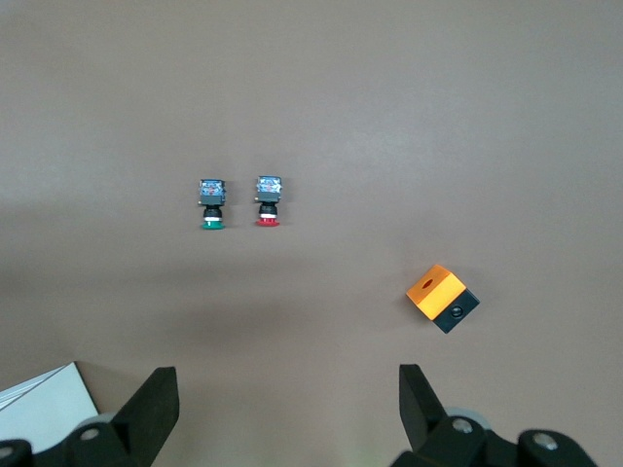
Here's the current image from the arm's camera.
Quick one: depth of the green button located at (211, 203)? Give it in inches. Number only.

23.7

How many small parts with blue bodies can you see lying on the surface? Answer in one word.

Two

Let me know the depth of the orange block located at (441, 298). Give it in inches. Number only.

22.1

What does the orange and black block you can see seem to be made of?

It seems to be made of plastic.

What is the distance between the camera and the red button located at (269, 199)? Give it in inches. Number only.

23.6

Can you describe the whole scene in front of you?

I see a plain greyish-beige surface with two small push-button-like parts lying on it, one with a green end and one with a red end. To the right is an orange and black block, and part of a white object shows at the lower left. My black gripper fingers reach in from the bottom edge.

